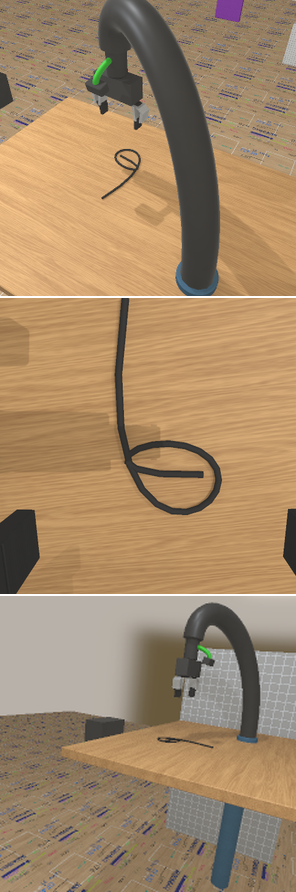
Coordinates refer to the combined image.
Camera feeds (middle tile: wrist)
Distance from camera to point (58,448): does it exceed 10 cm? Yes.
Point (151,501) is how far from the camera? Round it. Approx. 30 cm.
How much extra distance from the camera does point (274,580) have compared with point (216,390)? Round it. Approx. 5 cm.
camera to point (78,358) distance pls
Round it. Approx. 28 cm.
If I'm looking through this camera, how far away is point (126,520)? Round it. Approx. 32 cm.
